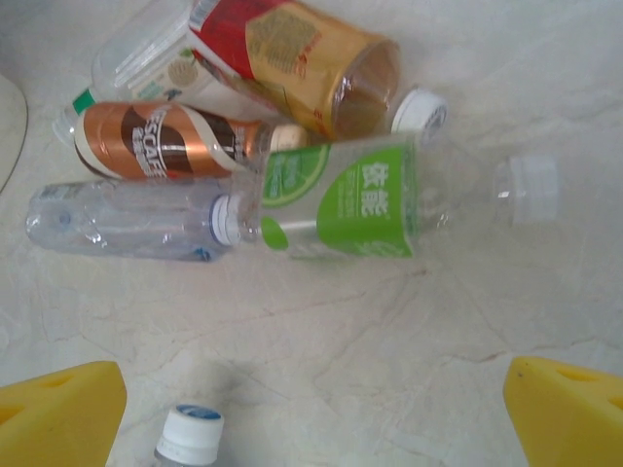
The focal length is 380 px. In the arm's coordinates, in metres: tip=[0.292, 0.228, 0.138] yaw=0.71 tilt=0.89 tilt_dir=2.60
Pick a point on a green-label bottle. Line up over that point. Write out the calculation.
Green-label bottle: pixel (350, 198)
Going straight down, the gripper lands at: (396, 380)
Error right in the picture ≈ -0.005 m
Error up in the picture ≈ 0.080 m
Picture right, in the arm's axes = (cos(yaw), sin(yaw)) = (cos(0.71), sin(0.71)) = (0.758, 0.652)
Picture up, in the arm's axes = (-sin(yaw), cos(yaw)) = (-0.652, 0.758)
Move = error right × picture right + error up × picture up = -0.005 × (0.758, 0.652) + 0.080 × (-0.652, 0.758) = (-0.056, 0.057) m
New position = tip + move = (0.292, 0.228) + (-0.056, 0.057) = (0.236, 0.285) m
Length of the move = √((-0.056)² + 0.057²) = 0.080 m
Lined up before moving (within 0.02 m)? 0.080 ≥ 0.02, so no
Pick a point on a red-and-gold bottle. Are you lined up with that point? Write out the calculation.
Red-and-gold bottle: pixel (291, 53)
Going straight down, the gripper lands at: (396, 380)
Error right in the picture ≈ -0.031 m
Error up in the picture ≈ 0.171 m
Picture right, in the arm's axes = (cos(yaw), sin(yaw)) = (cos(0.71), sin(0.71)) = (0.758, 0.652)
Picture up, in the arm's axes = (-sin(yaw), cos(yaw)) = (-0.652, 0.758)
Move = error right × picture right + error up × picture up = -0.031 × (0.758, 0.652) + 0.171 × (-0.652, 0.758) = (-0.135, 0.109) m
New position = tip + move = (0.292, 0.228) + (-0.135, 0.109) = (0.157, 0.337) m
Length of the move = √((-0.135)² + 0.109²) = 0.174 m
Lined up (within 0.02 m)? 0.174 ≥ 0.02, so no
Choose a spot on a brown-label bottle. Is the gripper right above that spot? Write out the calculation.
Brown-label bottle: pixel (175, 142)
Going straight down, the gripper lands at: (396, 380)
Error right in the picture ≈ -0.119 m
Error up in the picture ≈ 0.145 m
Picture right, in the arm's axes = (cos(yaw), sin(yaw)) = (cos(0.71), sin(0.71)) = (0.758, 0.652)
Picture up, in the arm's axes = (-sin(yaw), cos(yaw)) = (-0.652, 0.758)
Move = error right × picture right + error up × picture up = -0.119 × (0.758, 0.652) + 0.145 × (-0.652, 0.758) = (-0.185, 0.032) m
New position = tip + move = (0.292, 0.228) + (-0.185, 0.032) = (0.107, 0.260) m
Length of the move = √((-0.185)² + 0.032²) = 0.188 m
Lined up (within 0.02 m)? 0.188 ≥ 0.02, so no
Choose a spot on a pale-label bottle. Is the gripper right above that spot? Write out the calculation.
Pale-label bottle: pixel (146, 49)
Going straight down, the gripper lands at: (396, 380)
Error right in the picture ≈ -0.154 m
Error up in the picture ≈ 0.233 m
Picture right, in the arm's axes = (cos(yaw), sin(yaw)) = (cos(0.71), sin(0.71)) = (0.758, 0.652)
Picture up, in the arm's axes = (-sin(yaw), cos(yaw)) = (-0.652, 0.758)
Move = error right × picture right + error up × picture up = -0.154 × (0.758, 0.652) + 0.233 × (-0.652, 0.758) = (-0.269, 0.076) m
New position = tip + move = (0.292, 0.228) + (-0.269, 0.076) = (0.023, 0.304) m
Length of the move = √((-0.269)² + 0.076²) = 0.280 m
Lined up (within 0.02 m)? 0.280 ≥ 0.02, so no
